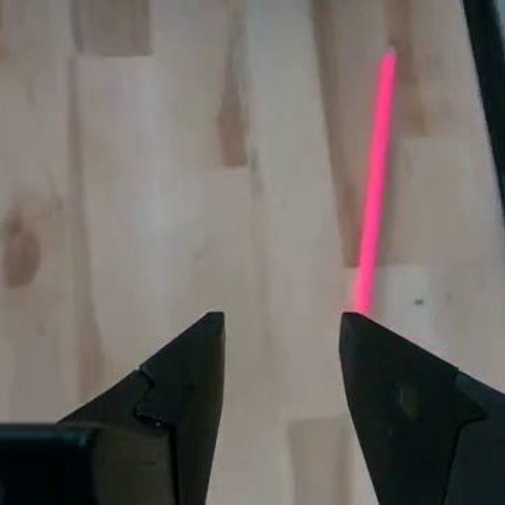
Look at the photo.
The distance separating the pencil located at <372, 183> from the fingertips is 15 cm.
